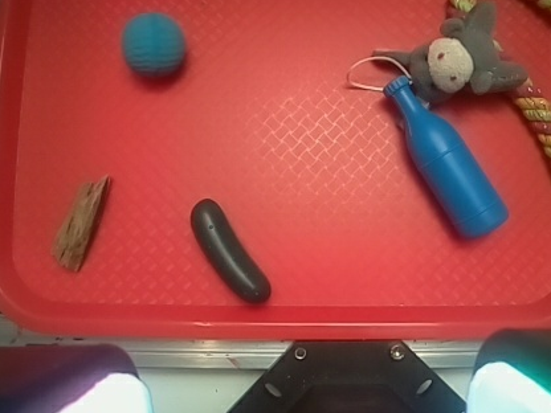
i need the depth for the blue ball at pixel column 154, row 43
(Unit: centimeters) 27.2 cm
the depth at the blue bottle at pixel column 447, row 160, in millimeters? 253 mm
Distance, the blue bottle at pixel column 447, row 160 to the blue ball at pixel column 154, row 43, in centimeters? 19.2 cm
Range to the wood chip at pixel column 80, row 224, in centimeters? 28.0 cm
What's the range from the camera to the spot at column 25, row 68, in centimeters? 30.0 cm
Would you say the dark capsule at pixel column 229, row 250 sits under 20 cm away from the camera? no
